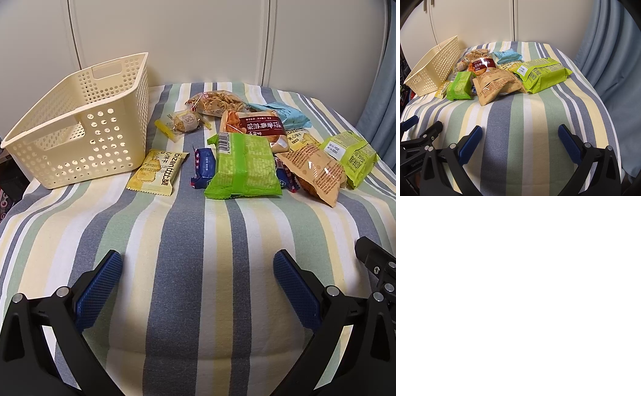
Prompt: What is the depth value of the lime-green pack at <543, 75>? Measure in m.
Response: From the viewpoint of this photo, the lime-green pack at <543, 75> is 0.181 metres away.

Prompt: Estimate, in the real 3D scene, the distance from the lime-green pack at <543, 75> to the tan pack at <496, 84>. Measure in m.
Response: The tan pack at <496, 84> lies at a distance from the lime-green pack at <543, 75> of about 0.094 metres.

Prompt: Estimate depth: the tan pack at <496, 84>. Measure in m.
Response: The estimated depth of the tan pack at <496, 84> from the camera is 0.160 metres.

